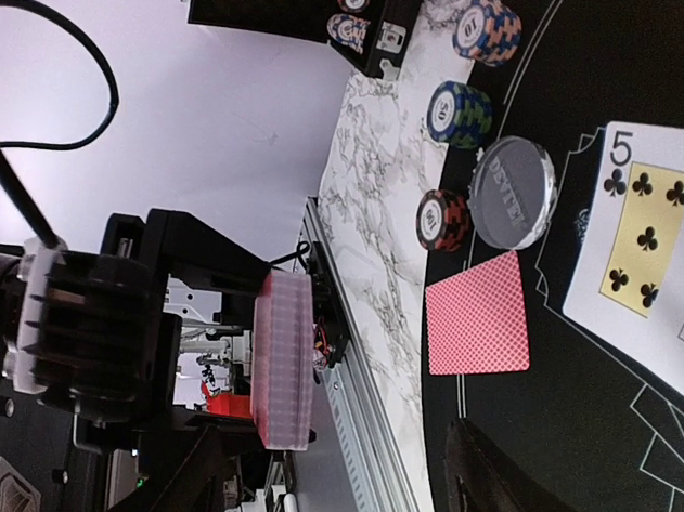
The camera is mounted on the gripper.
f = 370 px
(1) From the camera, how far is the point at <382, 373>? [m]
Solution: Maybe 0.329 m.
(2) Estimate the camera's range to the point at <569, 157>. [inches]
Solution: Depth: 5.9 in.
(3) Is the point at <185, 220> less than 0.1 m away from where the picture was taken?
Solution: no
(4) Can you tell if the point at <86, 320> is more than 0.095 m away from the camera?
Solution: no
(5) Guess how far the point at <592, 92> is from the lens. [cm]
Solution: It's roughly 13.3 cm from the lens.
